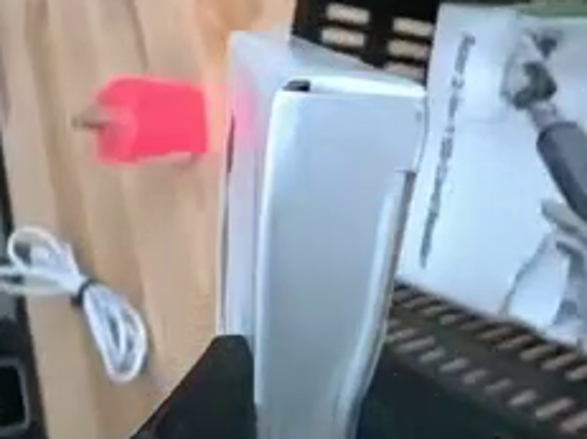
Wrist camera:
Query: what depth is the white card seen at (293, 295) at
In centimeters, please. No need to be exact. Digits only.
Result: 8
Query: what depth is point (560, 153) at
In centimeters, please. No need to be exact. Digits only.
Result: 22
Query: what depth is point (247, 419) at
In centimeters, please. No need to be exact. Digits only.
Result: 8
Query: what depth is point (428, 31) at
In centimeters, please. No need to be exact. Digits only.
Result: 25
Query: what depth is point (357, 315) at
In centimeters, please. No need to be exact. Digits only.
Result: 8
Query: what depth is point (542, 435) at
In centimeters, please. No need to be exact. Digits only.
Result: 18
